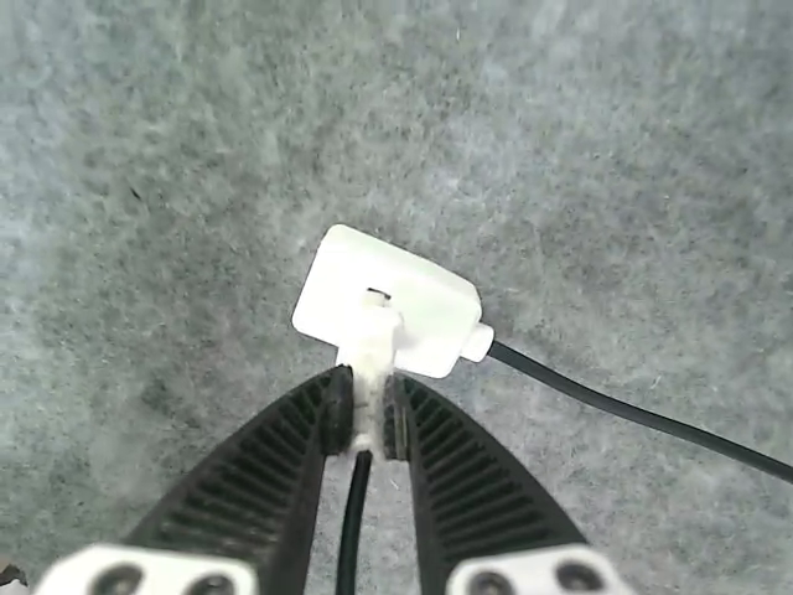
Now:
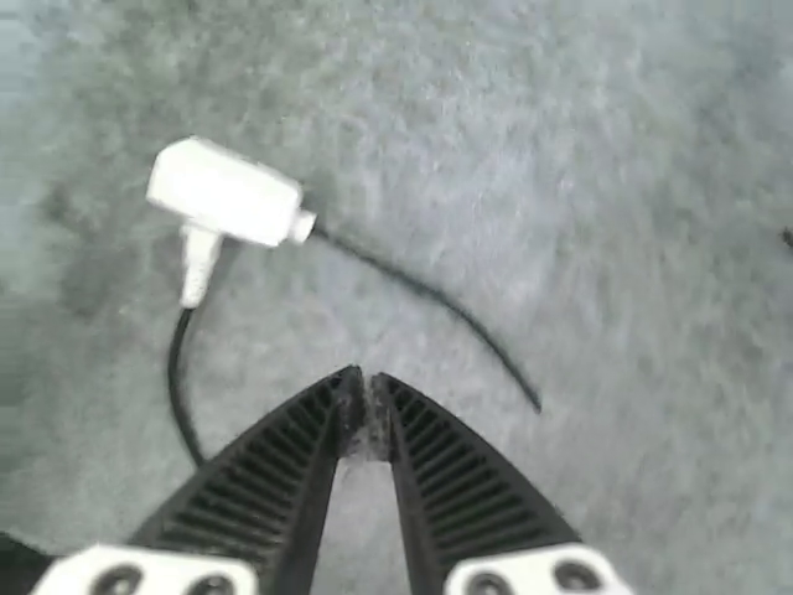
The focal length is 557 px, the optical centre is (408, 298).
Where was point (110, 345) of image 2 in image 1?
hidden
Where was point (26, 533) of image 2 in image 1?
out of view
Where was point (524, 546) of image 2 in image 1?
on the gripper
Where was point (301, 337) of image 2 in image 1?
hidden
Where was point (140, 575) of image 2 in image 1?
on the gripper
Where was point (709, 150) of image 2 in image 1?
out of view
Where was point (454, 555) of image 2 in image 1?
on the gripper
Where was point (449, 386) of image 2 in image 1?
hidden
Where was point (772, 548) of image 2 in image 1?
out of view
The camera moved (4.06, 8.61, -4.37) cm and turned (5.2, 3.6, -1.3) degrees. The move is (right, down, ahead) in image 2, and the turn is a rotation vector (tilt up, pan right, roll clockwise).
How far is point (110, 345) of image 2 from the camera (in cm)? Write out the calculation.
Same point in image 1: hidden, so can't triangulate
Depth by eye ≈ 24.1 cm
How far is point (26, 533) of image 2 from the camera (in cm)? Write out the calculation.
Same point in image 1: out of view, so can't triangulate
Depth by eye ≈ 26.5 cm
